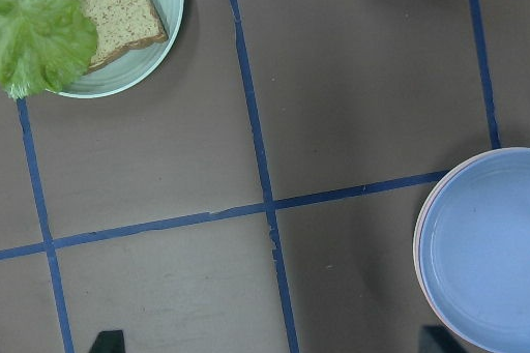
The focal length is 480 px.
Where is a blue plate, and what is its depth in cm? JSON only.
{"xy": [488, 231], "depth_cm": 49.8}
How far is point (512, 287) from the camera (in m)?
0.499
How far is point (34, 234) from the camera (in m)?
0.526
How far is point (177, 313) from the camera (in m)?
0.520
